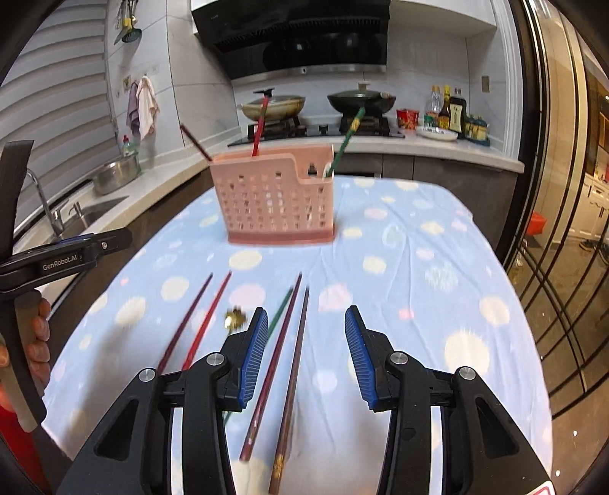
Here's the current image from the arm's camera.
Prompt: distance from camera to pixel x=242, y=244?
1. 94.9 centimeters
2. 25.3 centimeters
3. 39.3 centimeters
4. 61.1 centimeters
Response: 3

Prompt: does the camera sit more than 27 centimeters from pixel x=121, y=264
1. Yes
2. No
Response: 1

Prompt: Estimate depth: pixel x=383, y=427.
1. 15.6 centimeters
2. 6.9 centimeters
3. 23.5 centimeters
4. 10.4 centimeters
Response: 1

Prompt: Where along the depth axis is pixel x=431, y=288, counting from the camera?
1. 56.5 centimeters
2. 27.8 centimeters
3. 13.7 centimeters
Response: 2

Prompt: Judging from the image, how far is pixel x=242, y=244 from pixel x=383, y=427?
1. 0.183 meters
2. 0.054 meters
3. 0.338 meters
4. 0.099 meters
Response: 3

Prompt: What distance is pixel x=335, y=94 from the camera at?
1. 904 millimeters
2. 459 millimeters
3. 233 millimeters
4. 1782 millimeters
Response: 1

